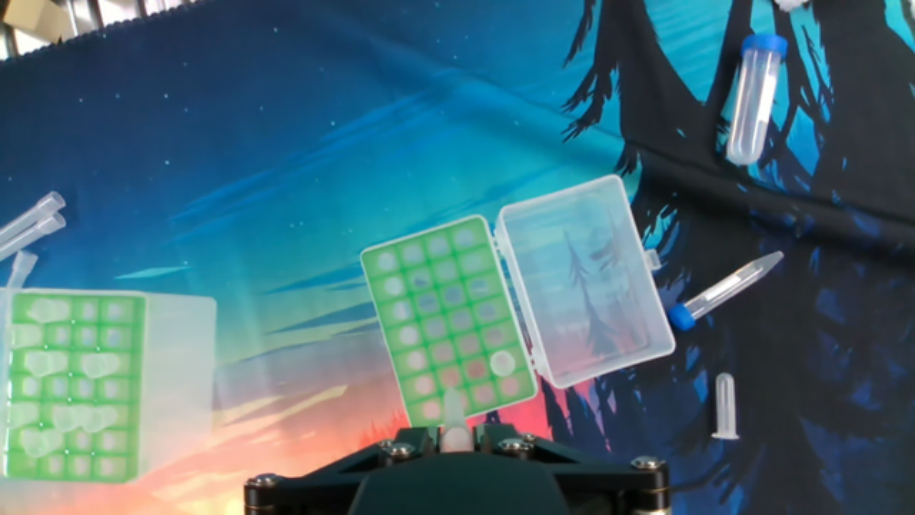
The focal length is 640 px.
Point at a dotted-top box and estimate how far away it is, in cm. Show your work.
Location: (433, 272)
Edges: (421, 233), (476, 414)
Size in the image = sqrt((476 - 421)^2 + (414 - 233)^2) = 189 px
True size ≈ 12.2 cm
Depth = focal length * true size / size in the image = 640 * 12.2 / 189 = 41.3 cm
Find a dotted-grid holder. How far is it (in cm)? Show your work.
Location: (72, 438)
Edges: (70, 479), (77, 296)
Size in the image = sqrt((77 - 70)^2 + (479 - 296)^2) = 183 px
True size ≈ 11.8 cm
Depth = focal length * true size / size in the image = 640 * 11.8 / 183 = 41.3 cm
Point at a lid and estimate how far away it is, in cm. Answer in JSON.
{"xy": [579, 262], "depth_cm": 54.9}
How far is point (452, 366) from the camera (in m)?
0.416
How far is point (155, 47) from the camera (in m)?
0.568
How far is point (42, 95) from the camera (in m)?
0.569
